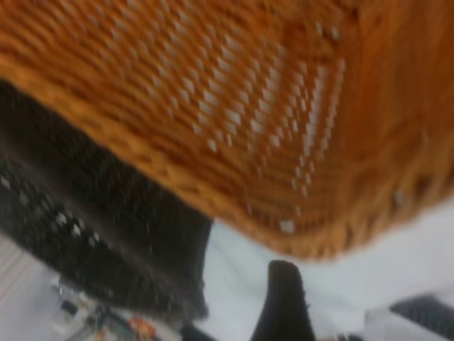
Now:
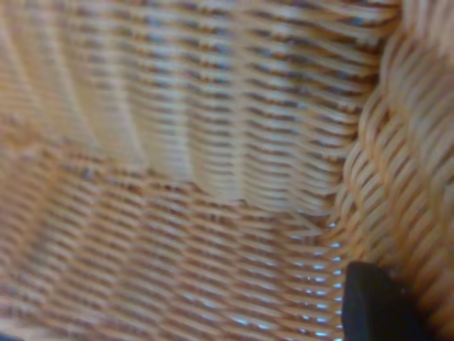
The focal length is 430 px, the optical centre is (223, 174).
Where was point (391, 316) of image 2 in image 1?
on the gripper
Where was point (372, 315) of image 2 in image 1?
on the gripper
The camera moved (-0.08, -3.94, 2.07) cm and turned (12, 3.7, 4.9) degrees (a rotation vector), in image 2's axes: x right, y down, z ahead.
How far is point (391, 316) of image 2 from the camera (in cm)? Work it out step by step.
Same point in image 1: it moves with the camera, so can't triangulate
Depth ≈ 9.4 cm
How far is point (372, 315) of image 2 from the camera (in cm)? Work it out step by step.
Same point in image 1: it moves with the camera, so can't triangulate
Depth ≈ 9.5 cm
